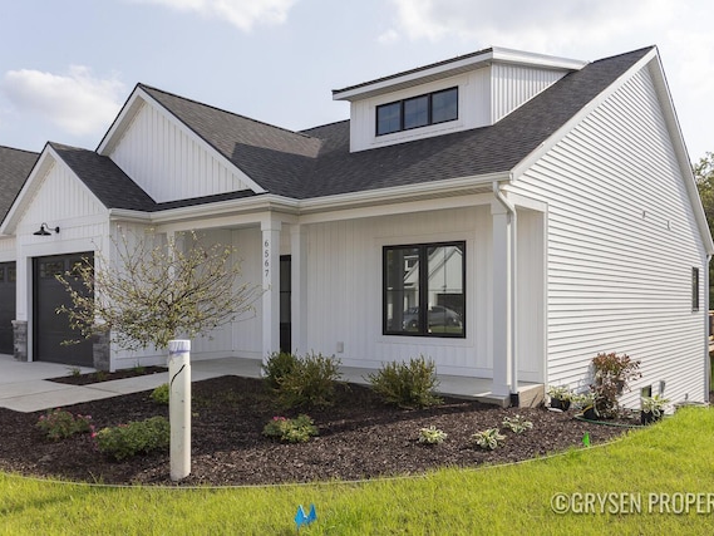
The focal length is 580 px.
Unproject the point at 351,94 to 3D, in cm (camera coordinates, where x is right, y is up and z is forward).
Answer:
(-10, 346, 1162)

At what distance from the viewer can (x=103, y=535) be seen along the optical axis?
12.3 ft

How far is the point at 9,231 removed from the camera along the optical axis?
43.5ft

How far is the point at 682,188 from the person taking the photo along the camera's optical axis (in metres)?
14.1

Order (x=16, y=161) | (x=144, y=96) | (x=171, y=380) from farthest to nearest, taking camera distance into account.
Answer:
(x=16, y=161) → (x=144, y=96) → (x=171, y=380)

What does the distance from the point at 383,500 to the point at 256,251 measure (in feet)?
28.0

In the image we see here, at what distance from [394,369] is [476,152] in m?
3.60

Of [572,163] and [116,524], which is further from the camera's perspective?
[572,163]

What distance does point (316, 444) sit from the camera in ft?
19.1

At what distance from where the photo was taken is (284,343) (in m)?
11.8

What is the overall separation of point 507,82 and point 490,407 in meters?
6.11

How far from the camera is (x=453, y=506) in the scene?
3972 millimetres

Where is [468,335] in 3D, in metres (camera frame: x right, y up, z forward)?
(1.79, -1.09, 9.27)

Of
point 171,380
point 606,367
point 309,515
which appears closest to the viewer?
point 309,515

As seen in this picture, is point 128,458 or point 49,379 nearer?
point 128,458

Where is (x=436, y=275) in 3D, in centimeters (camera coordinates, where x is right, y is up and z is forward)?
(133, -13, 969)

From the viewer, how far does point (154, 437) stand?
5.51m

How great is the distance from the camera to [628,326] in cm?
1119

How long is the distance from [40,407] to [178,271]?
8.69 feet

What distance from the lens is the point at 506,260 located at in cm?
754

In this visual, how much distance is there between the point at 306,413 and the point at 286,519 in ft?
11.4

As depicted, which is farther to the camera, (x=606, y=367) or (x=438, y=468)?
(x=606, y=367)

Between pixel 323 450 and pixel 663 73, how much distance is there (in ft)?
36.2
